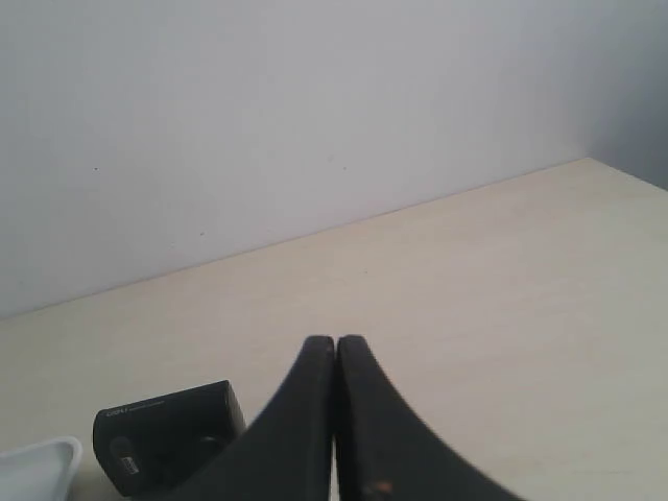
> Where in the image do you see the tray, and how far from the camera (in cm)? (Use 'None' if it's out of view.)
x=42, y=459, 43 cm
